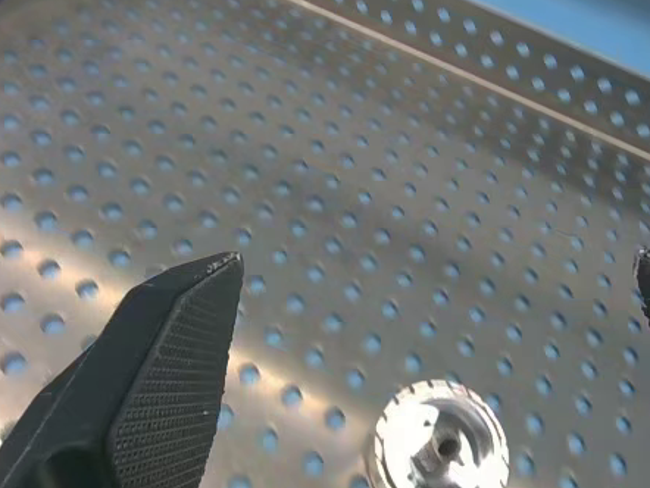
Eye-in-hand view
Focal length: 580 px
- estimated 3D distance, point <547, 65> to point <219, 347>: 267 millimeters
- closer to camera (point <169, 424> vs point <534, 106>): point <169, 424>
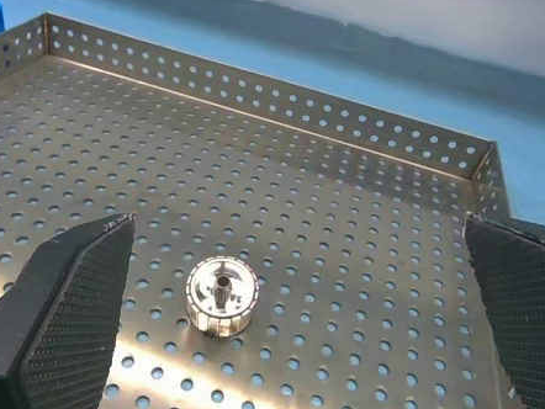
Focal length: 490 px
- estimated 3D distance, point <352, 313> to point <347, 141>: 181 millimeters
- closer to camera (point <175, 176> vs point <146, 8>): point <175, 176>
